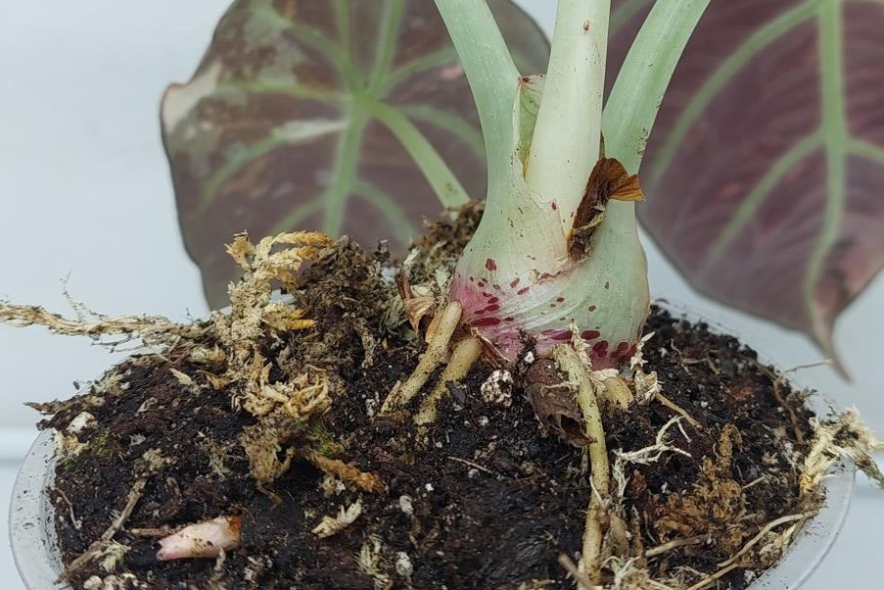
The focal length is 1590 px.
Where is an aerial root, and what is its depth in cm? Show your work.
Pixel: (595, 455)
Edges: (570, 345), (598, 580)
Apparent size = sqrt((598 - 570)**2 + (580 - 345)**2) = 237 px
Real size ~ 3.3 cm
Distance = focal length * real size / apparent size = 1590 * 3.3 / 237 = 22.1 cm
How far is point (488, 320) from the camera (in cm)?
24.2
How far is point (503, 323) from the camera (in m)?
0.241
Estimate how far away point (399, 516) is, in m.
0.221
